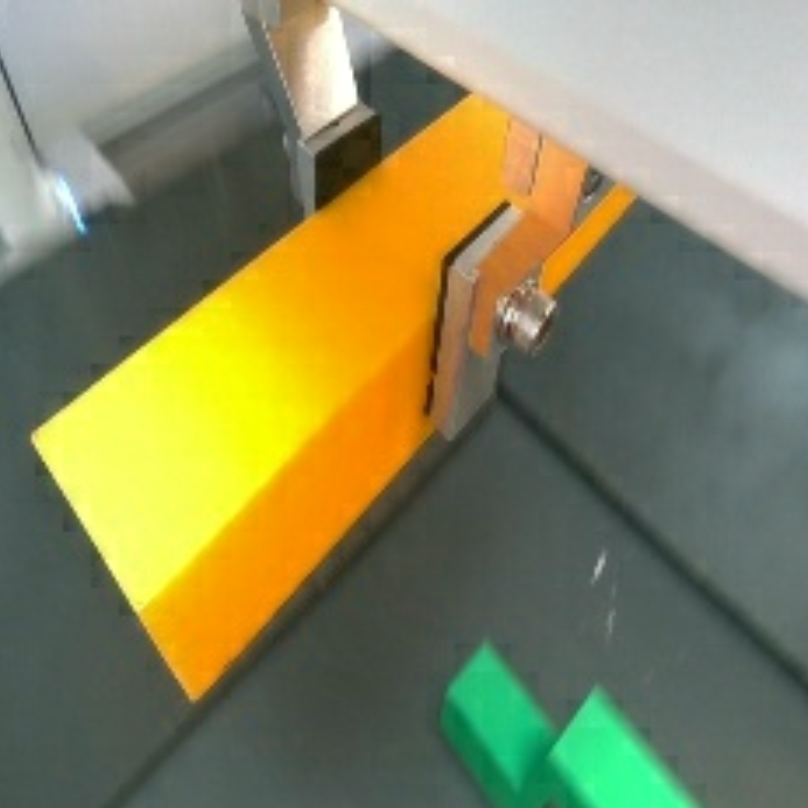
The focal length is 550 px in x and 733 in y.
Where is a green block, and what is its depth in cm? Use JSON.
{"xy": [494, 725], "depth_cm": 27.6}
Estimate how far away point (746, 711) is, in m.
0.323
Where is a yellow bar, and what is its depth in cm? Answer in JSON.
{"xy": [222, 463], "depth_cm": 10.4}
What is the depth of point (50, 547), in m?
0.278
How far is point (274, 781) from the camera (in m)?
0.307
